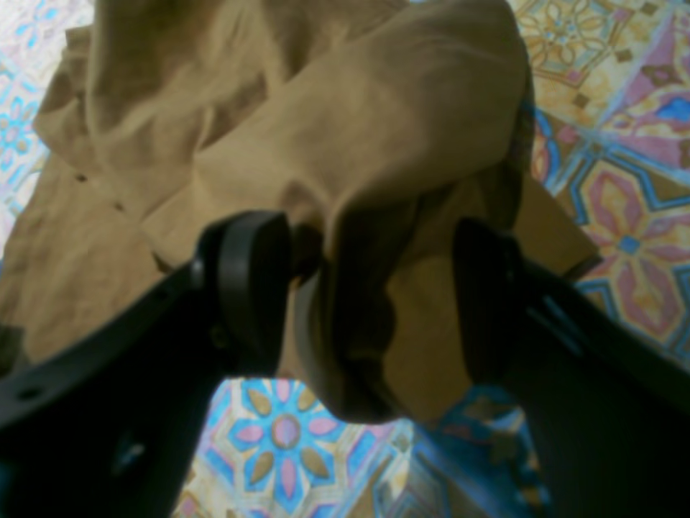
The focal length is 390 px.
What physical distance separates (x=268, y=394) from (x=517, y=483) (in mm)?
128

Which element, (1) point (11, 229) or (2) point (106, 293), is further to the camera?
(1) point (11, 229)

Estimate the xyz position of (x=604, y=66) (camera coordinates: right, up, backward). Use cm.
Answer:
(14.1, 10.4, -20.6)

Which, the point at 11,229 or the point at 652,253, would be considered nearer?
the point at 652,253

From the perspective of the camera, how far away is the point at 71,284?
231mm

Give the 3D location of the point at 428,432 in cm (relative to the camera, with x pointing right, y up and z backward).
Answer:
(4.0, -8.3, -18.6)

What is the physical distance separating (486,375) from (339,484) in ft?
0.44

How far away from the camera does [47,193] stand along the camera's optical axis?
0.30m

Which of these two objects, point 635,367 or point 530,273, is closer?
point 635,367

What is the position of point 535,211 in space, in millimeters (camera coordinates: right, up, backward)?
(84, 21, -169)

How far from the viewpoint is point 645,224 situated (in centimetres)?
18.0

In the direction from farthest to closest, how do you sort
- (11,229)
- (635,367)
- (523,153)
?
(11,229) → (523,153) → (635,367)

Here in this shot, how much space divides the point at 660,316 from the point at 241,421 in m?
0.21

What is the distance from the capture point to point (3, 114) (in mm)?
361

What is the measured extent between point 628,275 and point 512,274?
137 mm

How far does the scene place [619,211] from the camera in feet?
0.61

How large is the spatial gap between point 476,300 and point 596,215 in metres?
0.13

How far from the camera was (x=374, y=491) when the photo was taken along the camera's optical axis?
188mm

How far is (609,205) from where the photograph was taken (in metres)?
0.19

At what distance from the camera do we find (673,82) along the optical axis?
0.634ft

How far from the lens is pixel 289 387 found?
0.21m

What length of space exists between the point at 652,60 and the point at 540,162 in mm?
81

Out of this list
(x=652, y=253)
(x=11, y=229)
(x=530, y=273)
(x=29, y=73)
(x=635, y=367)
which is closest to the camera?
(x=635, y=367)
